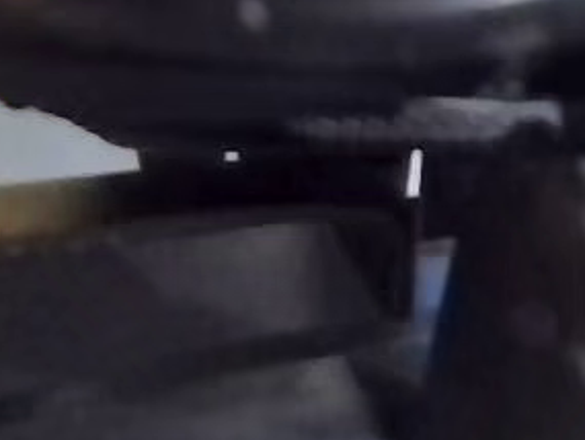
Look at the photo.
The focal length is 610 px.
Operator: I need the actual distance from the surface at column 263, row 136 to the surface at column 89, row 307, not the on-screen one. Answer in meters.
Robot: 0.036
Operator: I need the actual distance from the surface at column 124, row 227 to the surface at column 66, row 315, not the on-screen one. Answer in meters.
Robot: 0.021
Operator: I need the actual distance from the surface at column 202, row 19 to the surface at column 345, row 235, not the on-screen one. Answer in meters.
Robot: 0.042
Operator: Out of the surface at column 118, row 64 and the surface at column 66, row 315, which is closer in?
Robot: surface at column 118, row 64
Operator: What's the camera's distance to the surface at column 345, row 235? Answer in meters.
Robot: 0.084
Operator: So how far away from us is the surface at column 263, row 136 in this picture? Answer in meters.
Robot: 0.072
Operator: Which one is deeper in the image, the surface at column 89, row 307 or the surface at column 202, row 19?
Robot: surface at column 89, row 307
